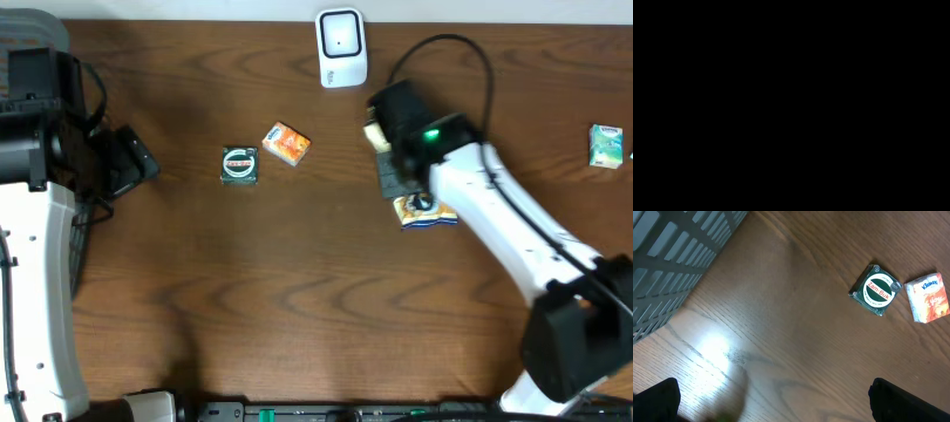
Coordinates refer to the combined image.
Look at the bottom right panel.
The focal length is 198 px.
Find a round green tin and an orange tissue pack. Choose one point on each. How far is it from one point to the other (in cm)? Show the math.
Round green tin: at (874, 290), depth ≈ 32.6 cm
Orange tissue pack: at (929, 297), depth ≈ 32.3 cm
Gap across the image ≈ 9.0 cm
Depth gap = 32.6 − 32.3 = 0.3 cm
Distance = √(gap across the image² + depth gap²) = √(9.0² + 0.3²) = 9.0 cm
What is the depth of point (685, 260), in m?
0.20
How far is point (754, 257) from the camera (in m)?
0.33
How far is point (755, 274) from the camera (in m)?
0.34
